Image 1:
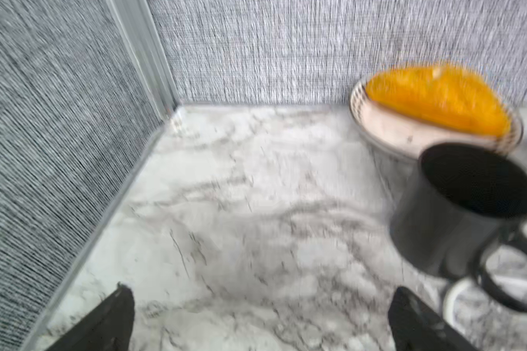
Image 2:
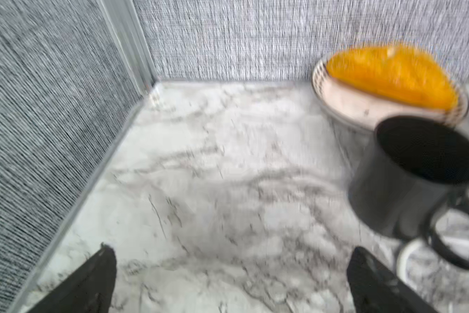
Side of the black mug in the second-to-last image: right.
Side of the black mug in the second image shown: right.
